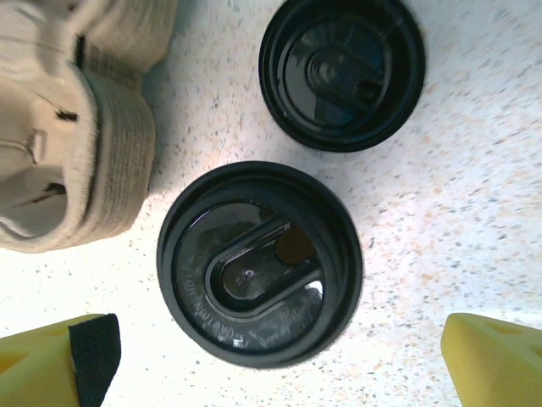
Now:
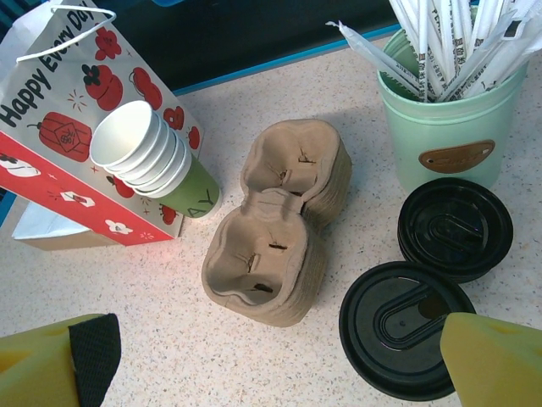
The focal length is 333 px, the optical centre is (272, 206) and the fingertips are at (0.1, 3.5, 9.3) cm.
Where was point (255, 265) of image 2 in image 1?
[40, 152]
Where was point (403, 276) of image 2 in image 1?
[249, 200]
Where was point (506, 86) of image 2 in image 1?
out of view
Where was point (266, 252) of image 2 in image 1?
[53, 127]
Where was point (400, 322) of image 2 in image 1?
[247, 275]
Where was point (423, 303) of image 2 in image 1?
[282, 242]
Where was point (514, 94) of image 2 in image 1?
out of view
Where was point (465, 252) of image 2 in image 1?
[355, 109]
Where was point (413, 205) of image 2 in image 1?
[285, 28]
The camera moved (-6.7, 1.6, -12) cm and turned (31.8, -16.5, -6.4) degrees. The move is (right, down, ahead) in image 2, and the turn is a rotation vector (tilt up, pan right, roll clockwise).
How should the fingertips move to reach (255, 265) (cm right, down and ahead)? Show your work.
In image 1: (40, 152)
Lens distortion: small
Without the rotation = (40, 152) rotated by (-31.8, 16.5, 6.4) degrees = (152, 320)
Shift in x = 152 − 255 = -103 px
Pixels from centre = 152 − 272 = -120 px
Depth = (focal length × move right − pixels from centre × move ahead) / shift = (333 × (-6.7) − (-120) × (-12)) / (-103) = (-2231.1 − 1440) / (-103) = -3671.1 / (-103) = 35.6 cm
Right of the camera = (x − centre x) × depth / focal length = (255 − 272) × 35.6 / 333 = -1.8 cm
Down from the camera = (y − centre y) × depth / focal length = (265 − 206) × 35.6 / 333 = 6.3 cm
Offset = (right, down, depth) − fingertips = (-1.8, 6.3, 35.6) − (0.1, 3.5, 9.3) = (-1.9, 2.8, 26.3) cm
Between the fingers? no
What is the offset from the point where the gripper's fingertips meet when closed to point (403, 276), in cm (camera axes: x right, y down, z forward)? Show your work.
In image 1: (249, 200)
Lens distortion: small
Without the rotation = (249, 200) rotated by (-31.8, 16.5, 6.4) degrees = (342, 411)
Shift in y = 411 − 276 = 135 px
Pixels from centre = 411 − 206 = 205 px
Depth = (focal length × move down − pixels from centre × move ahead) / shift = (333 × 1.6 − 205 × (-12)) / 135 = (532.8 − (-2460)) / 135 = 2992.8 / 135 = 22.2 cm
Right of the camera = (x − centre x) × depth / focal length = (403 − 272) × 22.2 / 333 = 8.7 cm
Down from the camera = (y − centre y) × depth / focal length = (276 − 206) × 22.2 / 333 = 4.7 cm
Offset = (right, down, depth) − fingertips = (8.7, 4.7, 22.2) − (0.1, 3.5, 9.3) = (8.6, 1.2, 12.9) cm
Between the fingers? no
